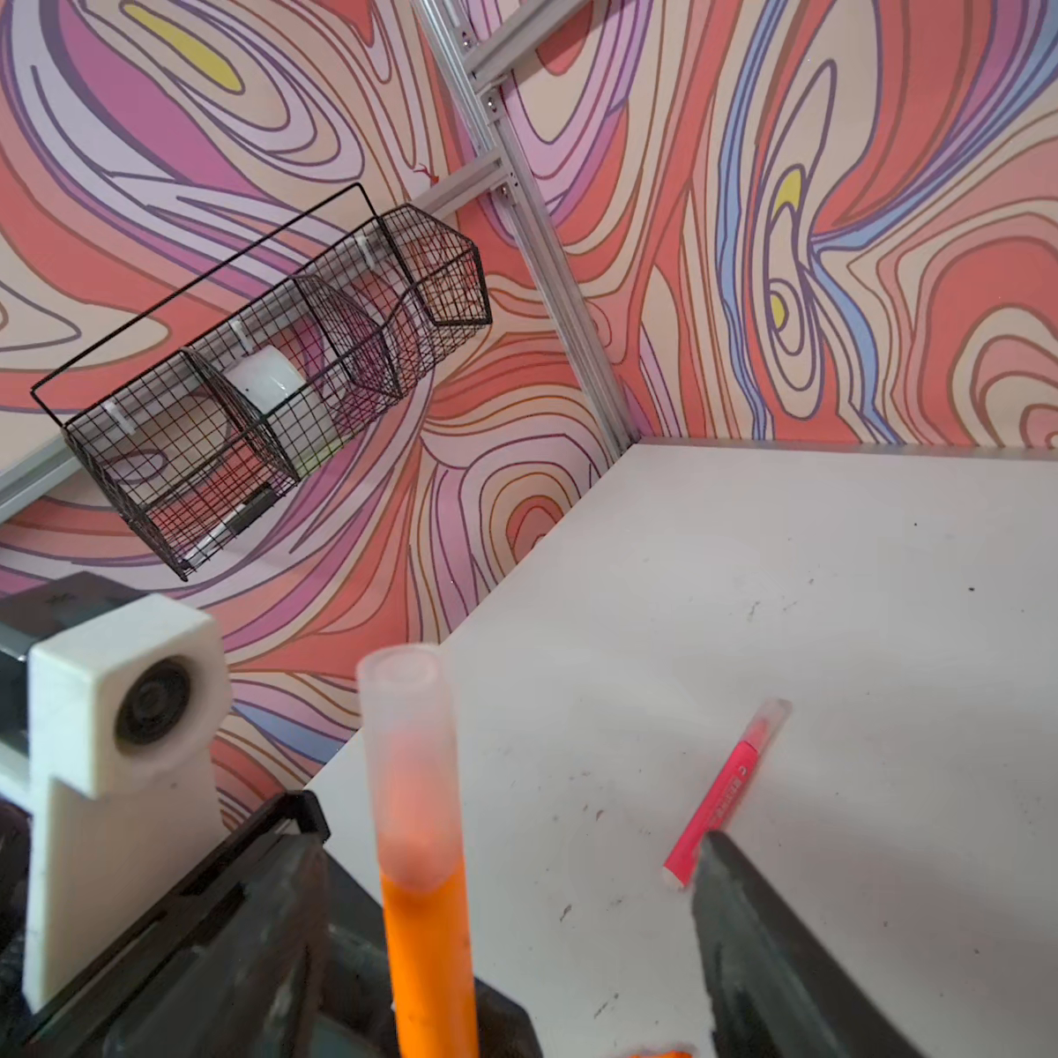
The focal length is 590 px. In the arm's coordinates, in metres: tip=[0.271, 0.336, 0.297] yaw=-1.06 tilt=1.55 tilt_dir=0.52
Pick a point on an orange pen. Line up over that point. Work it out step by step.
Orange pen: pixel (437, 997)
Going straight down, the gripper lands: below the picture
Offset right in the picture ≈ -0.021 m
Offset up in the picture ≈ -0.007 m (measured in the arm's xy plane; from this camera angle, the point appears above the landing spot)
Picture right, in the arm's axes = (cos(yaw), sin(yaw)) = (cos(-1.06), sin(-1.06)) = (0.489, -0.872)
Picture up, in the arm's axes = (-sin(yaw), cos(yaw)) = (0.872, 0.489)
Move = offset right · picture right + offset up · picture up = -0.021 · (0.489, -0.872) + (-0.007) · (0.872, 0.489) = (-0.016, 0.015) m
New position = tip + move = (0.271, 0.336) + (-0.016, 0.015) = (0.255, 0.351) m
Distance to move = √((-0.016)² + 0.015²) = 0.022 m
Lined up before moving (within 0.02 m)? 0.022 ≥ 0.02, so no
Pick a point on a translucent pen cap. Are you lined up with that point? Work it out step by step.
Translucent pen cap: pixel (420, 843)
Going straight down, the gripper lands: below the picture
Offset right in the picture ≈ -0.017 m
Offset up in the picture ≈ 0.008 m
Picture right, in the arm's axes = (cos(yaw), sin(yaw)) = (cos(-1.06), sin(-1.06)) = (0.489, -0.872)
Picture up, in the arm's axes = (-sin(yaw), cos(yaw)) = (0.872, 0.489)
Move = offset right · picture right + offset up · picture up = -0.017 · (0.489, -0.872) + 0.008 · (0.872, 0.489) = (-0.001, 0.019) m
New position = tip + move = (0.271, 0.336) + (-0.001, 0.019) = (0.270, 0.355) m
Distance to move = √((-0.001)² + 0.019²) = 0.019 m
Lined up (within 0.02 m)? 0.019 < 0.02, so yes
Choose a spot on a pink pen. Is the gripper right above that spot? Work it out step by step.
Pink pen: pixel (719, 802)
Going straight down, the gripper lands: below the picture
Offset right in the picture ≈ 0.018 m
Offset up in the picture ≈ 0.204 m
Picture right, in the arm's axes = (cos(yaw), sin(yaw)) = (cos(-1.06), sin(-1.06)) = (0.489, -0.872)
Picture up, in the arm's axes = (-sin(yaw), cos(yaw)) = (0.872, 0.489)
Move = offset right · picture right + offset up · picture up = 0.018 · (0.489, -0.872) + 0.204 · (0.872, 0.489) = (0.187, 0.084) m
New position = tip + move = (0.271, 0.336) + (0.187, 0.084) = (0.458, 0.420) m
Distance to move = √(0.187² + 0.084²) = 0.205 m
Lined up (within 0.02 m)? 0.205 ≥ 0.02, so no
